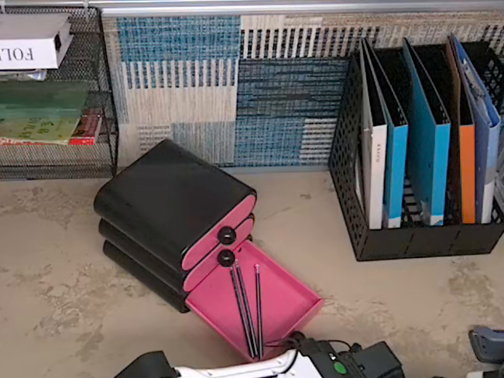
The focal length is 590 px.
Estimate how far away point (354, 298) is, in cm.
103.1
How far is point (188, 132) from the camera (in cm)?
120.0
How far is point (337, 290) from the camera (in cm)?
104.6
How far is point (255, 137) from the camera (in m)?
1.212
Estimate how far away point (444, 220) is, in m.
1.028
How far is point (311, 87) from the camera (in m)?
1.126
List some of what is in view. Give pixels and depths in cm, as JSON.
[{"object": "black pink drawer unit", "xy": [187, 242], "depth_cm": 88.6}, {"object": "pink middle drawer", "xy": [207, 264], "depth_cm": 94.8}, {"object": "pink bottom drawer", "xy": [287, 300], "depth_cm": 101.9}, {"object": "pink top drawer", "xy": [226, 225], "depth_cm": 92.9}, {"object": "dark blue binder", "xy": [483, 109], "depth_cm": 90.0}, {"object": "orange binder", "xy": [461, 153], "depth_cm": 91.6}]
